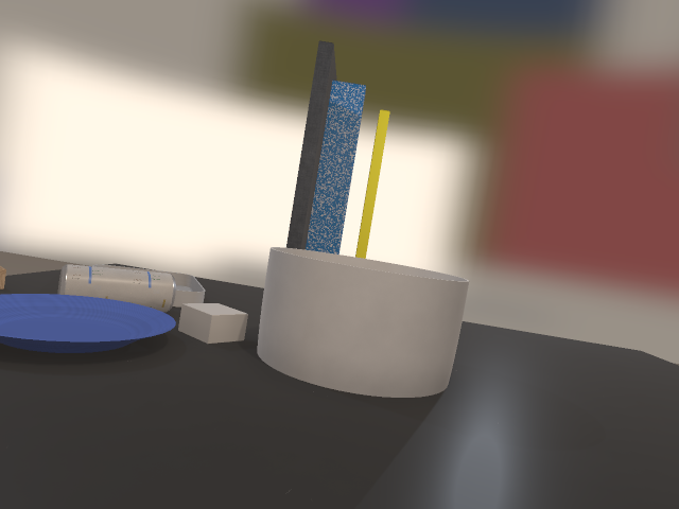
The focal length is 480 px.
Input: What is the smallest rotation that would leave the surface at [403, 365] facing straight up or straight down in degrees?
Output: 87 deg
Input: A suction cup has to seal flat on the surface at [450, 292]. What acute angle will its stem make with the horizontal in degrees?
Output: 0 deg
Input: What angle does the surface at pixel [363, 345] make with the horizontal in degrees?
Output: 88 deg
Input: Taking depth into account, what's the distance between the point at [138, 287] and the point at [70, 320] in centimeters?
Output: 10.3 centimetres
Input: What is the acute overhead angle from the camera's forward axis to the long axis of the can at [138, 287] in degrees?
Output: 57 deg
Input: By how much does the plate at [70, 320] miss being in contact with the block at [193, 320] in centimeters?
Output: 2.0 centimetres
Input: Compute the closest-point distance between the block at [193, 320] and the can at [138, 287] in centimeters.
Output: 7.0 centimetres
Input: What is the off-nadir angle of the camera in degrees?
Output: 88 deg
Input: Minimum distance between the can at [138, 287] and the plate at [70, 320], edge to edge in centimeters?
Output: 0.7 centimetres
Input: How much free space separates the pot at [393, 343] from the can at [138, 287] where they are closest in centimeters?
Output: 14.6 centimetres
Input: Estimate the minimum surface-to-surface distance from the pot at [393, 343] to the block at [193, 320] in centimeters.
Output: 2.0 centimetres
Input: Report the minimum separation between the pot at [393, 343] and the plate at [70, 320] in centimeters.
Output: 8.8 centimetres
